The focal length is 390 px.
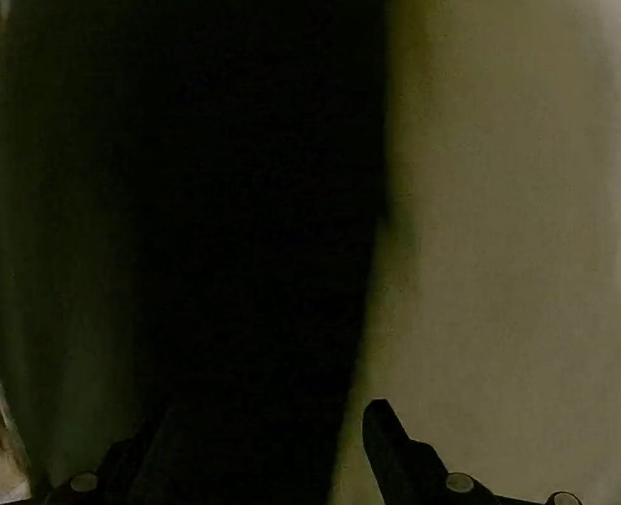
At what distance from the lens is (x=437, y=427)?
155mm

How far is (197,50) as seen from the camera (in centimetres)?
13.5

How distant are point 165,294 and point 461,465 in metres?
0.159

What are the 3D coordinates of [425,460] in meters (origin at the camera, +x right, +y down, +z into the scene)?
(0.030, 0.049, 0.081)

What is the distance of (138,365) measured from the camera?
147 millimetres

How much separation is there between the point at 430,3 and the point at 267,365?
17.2 centimetres

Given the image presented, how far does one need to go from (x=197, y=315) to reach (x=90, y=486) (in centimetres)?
8.9

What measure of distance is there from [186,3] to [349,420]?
19.2cm

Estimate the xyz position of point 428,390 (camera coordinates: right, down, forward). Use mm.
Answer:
(53, 58, 155)

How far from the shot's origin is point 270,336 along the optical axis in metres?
0.147

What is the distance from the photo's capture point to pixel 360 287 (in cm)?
15.2

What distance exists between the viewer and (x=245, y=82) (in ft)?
0.470

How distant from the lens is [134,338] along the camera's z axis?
147mm

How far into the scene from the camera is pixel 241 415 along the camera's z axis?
14.7cm

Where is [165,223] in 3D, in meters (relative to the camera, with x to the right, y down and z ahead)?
(-0.056, -0.013, 0.143)

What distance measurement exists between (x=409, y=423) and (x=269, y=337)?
0.250 ft

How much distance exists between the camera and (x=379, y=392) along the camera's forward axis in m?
0.156

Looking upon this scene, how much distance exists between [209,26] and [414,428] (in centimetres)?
19.4
